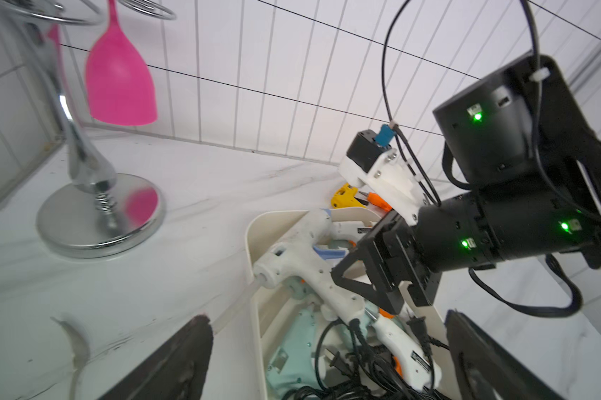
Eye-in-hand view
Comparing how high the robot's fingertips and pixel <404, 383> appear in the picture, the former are higher.
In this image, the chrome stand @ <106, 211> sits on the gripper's left.
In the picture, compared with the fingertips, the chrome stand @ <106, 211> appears higher.
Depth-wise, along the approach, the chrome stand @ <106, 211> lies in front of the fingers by 9.4 in.
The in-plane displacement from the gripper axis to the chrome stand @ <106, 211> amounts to 12.6 in to the left and 4.0 in down.
